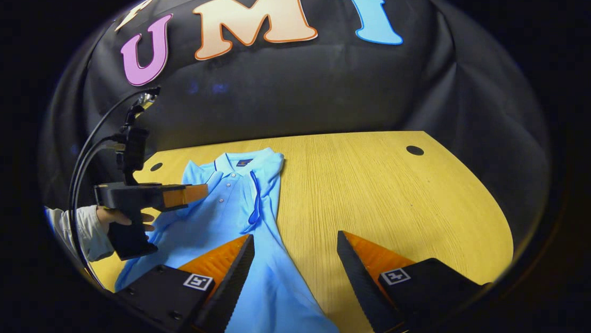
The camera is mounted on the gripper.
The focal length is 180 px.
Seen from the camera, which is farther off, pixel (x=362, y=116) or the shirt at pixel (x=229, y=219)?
pixel (x=362, y=116)
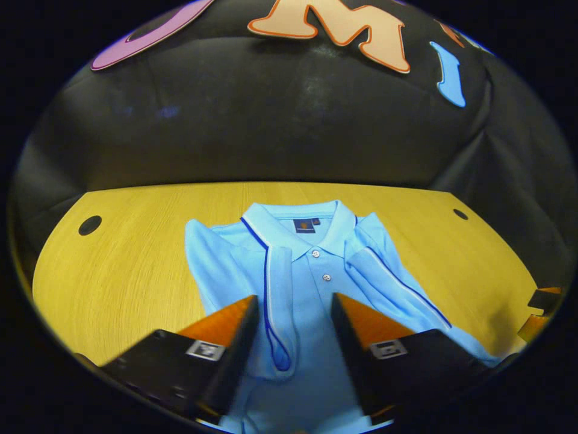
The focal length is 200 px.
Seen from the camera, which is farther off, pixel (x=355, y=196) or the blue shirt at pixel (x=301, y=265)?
pixel (x=355, y=196)
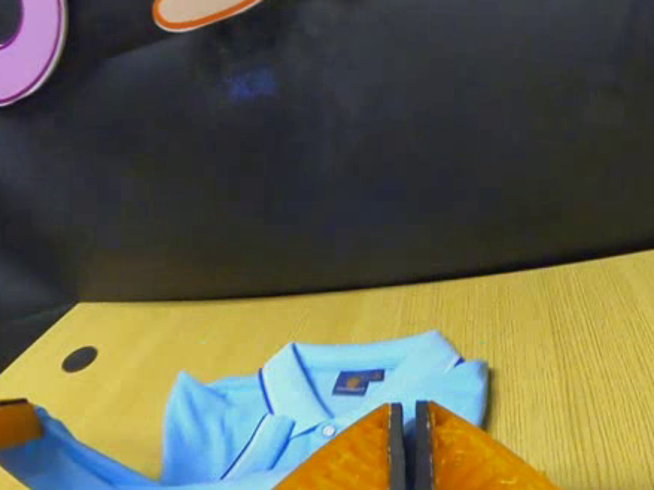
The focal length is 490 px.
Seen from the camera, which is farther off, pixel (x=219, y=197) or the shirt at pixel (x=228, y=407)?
pixel (x=219, y=197)
